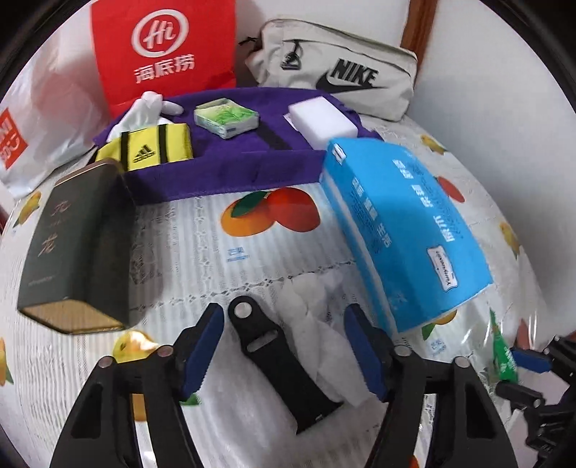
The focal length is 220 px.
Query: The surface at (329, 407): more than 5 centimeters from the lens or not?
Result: Yep
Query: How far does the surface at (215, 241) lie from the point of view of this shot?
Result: 16.5 centimeters
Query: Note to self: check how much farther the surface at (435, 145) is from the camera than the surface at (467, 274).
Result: 23.3 centimeters
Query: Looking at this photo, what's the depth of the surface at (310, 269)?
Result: 16.1 centimeters
